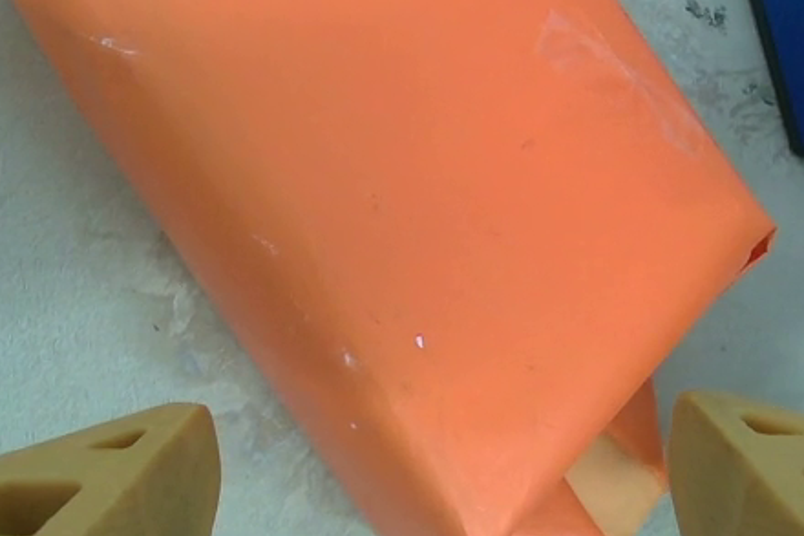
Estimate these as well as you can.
**Would the fingertips move past the orange paper near (x=408, y=139) with the gripper advancing 200 millimeters?**
yes

**Does the gripper's pointing line miss the orange paper near (x=408, y=139) by more than 20 millimeters?**
no

